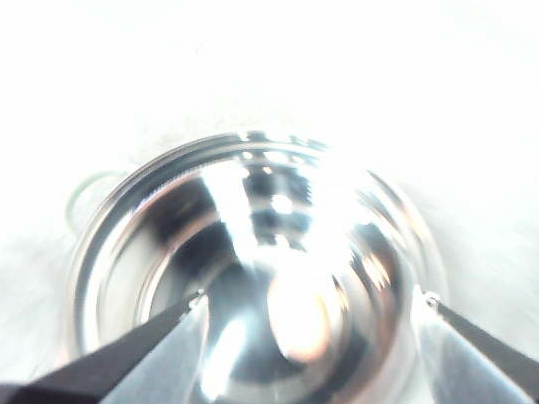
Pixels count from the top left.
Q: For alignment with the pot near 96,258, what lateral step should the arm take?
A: Maybe 13.9 centimetres left.
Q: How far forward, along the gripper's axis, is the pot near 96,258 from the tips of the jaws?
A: Close to 14.1 centimetres.
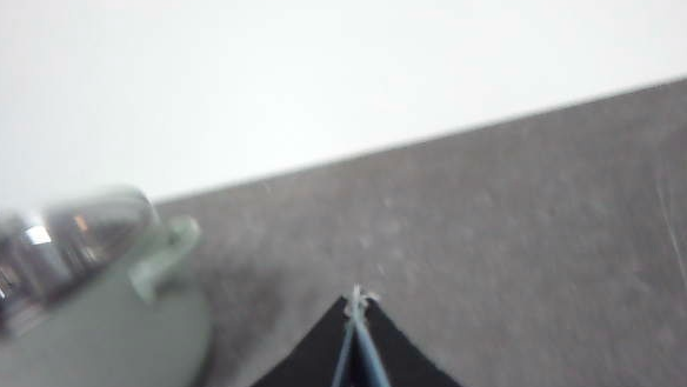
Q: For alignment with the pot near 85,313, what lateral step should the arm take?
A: Maybe 16.8 centimetres left.
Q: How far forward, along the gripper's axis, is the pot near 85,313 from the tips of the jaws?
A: Close to 16.7 centimetres.
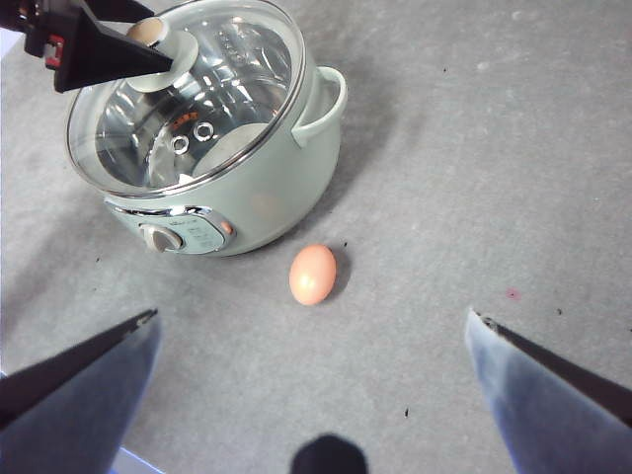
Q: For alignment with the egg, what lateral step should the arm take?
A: Maybe 0.9 centimetres left.
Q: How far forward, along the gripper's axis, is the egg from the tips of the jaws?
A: Close to 24.3 centimetres.
